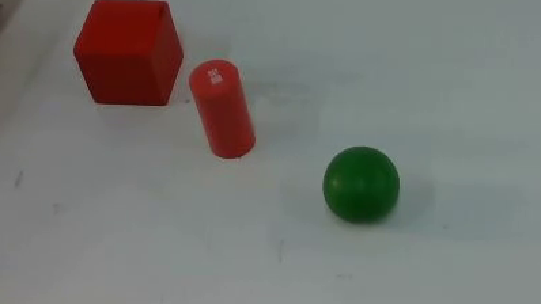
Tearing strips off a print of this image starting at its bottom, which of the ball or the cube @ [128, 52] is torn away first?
The ball.
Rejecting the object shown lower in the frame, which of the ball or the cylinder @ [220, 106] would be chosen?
The cylinder.
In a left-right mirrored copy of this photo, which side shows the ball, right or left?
Left.
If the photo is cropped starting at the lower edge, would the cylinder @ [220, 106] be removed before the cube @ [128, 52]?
Yes.
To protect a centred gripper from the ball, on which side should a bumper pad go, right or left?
Right.
